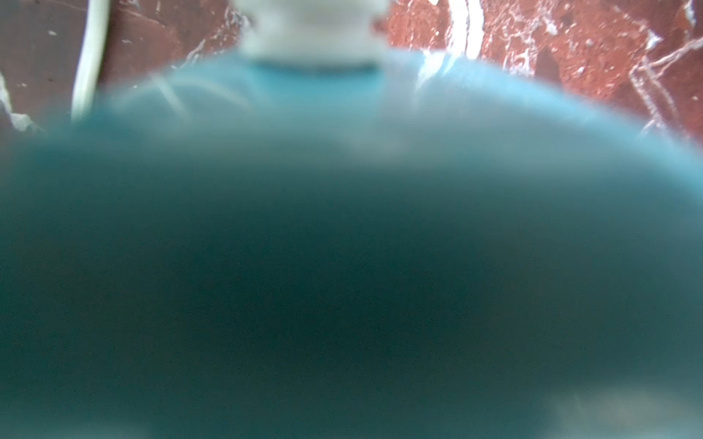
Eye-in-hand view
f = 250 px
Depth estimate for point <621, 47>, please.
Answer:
0.122 meters
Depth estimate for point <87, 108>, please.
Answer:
0.137 meters
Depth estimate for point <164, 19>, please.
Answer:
0.134 meters
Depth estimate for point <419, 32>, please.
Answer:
0.127 meters
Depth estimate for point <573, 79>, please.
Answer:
0.124 meters
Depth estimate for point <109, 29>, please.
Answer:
0.135 meters
